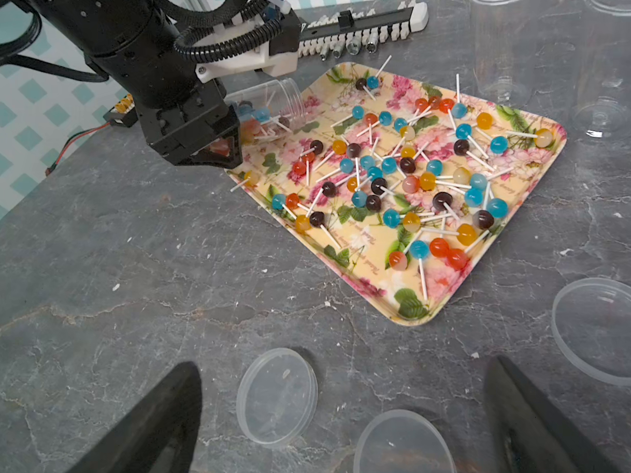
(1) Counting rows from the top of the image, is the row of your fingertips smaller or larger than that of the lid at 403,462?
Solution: The row number is smaller for the fingertips.
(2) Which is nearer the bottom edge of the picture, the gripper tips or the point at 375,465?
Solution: The point at 375,465 is closer to the bottom edge than the gripper tips.
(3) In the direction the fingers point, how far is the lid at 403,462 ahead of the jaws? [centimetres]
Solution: 5.2 cm along the approach axis.
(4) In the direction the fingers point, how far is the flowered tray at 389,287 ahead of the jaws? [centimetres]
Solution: 14.5 cm along the approach axis.
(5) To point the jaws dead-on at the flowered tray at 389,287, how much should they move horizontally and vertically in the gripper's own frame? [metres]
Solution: Move the gripper 0.037 m to the right and 0.092 m down.
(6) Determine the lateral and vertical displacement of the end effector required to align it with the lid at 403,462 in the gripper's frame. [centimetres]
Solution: To center the lid at 403,462 on the tool axis, the gripper moves 3.6 cm to the right and 13.2 cm down.
